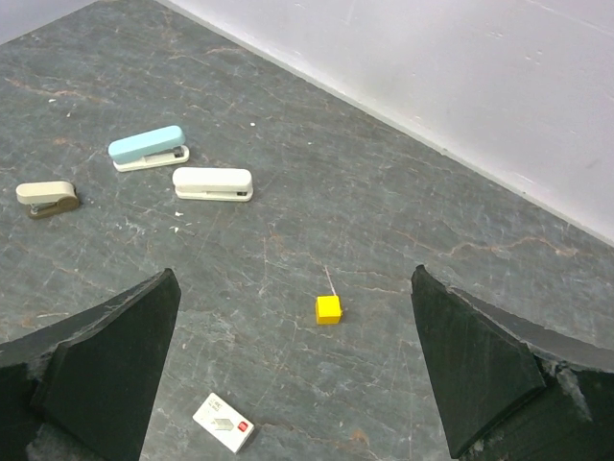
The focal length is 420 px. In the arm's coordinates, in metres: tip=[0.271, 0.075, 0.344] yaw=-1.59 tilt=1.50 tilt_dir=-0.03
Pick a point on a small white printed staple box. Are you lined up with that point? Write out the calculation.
Small white printed staple box: at (223, 422)
Going straight down, the gripper lands at: (264, 434)
Offset right in the image ≈ -0.042 m
Offset up in the image ≈ 0.008 m
Image right, in the arm's axes = (cos(yaw), sin(yaw)) = (cos(-1.59), sin(-1.59)) = (-0.019, -1.000)
Image up, in the arm's axes = (-sin(yaw), cos(yaw)) = (1.000, -0.019)
Move = offset right × image right + offset up × image up = -0.042 × (-0.019, -1.000) + 0.008 × (1.000, -0.019) = (0.009, 0.042) m
Goal = tip + move = (0.271, 0.075) + (0.009, 0.042) = (0.280, 0.117) m
Length of the move = √(0.009² + 0.042²) = 0.043 m
Lined up (within 0.02 m)? 0.043 ≥ 0.02, so no
